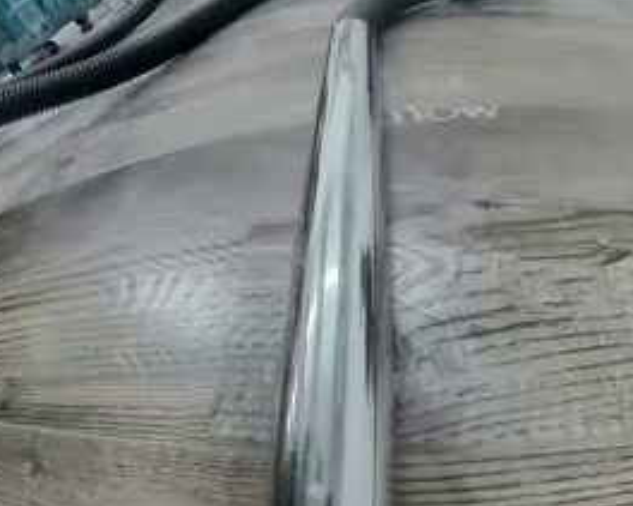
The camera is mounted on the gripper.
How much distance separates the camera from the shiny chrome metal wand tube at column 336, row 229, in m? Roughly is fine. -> 0.14 metres.
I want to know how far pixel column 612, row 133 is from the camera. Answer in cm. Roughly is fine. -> 15 centimetres.
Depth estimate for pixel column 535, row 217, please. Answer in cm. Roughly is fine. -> 13 centimetres.
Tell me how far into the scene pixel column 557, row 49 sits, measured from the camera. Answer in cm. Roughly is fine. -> 21 centimetres.
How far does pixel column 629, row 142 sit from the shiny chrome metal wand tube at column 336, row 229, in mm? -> 150 millimetres.
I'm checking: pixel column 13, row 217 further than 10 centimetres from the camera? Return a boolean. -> True
